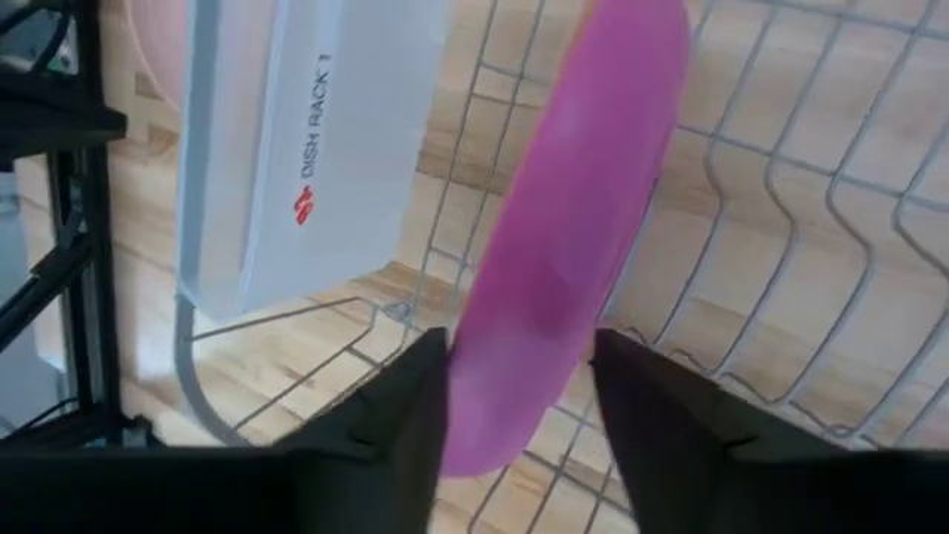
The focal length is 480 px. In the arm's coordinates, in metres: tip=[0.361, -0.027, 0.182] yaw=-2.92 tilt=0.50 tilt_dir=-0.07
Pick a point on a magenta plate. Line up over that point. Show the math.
Magenta plate: pixel (571, 238)
Going straight down, the gripper lands at: (541, 339)
Offset right in the image ≈ 0.005 m
Offset up in the image ≈ 0.024 m
Image right, in the arm's axes = (cos(yaw), sin(yaw)) = (cos(-2.92), sin(-2.92)) = (-0.976, -0.220)
Image up, in the arm's axes = (-sin(yaw), cos(yaw)) = (0.220, -0.976)
Move = offset right * image right + offset up * image up = 0.005 * (-0.976, -0.220) + 0.024 * (0.220, -0.976) = (0.000, -0.025) m
Goal = tip + move = (0.361, -0.027) + (0.000, -0.025) = (0.361, -0.052) m
Length of the move = sqrt(0.000^2 + (-0.025)^2) = 0.025 m
Lined up to begin with (within 0.02 m)? 0.025 >= 0.02, so no
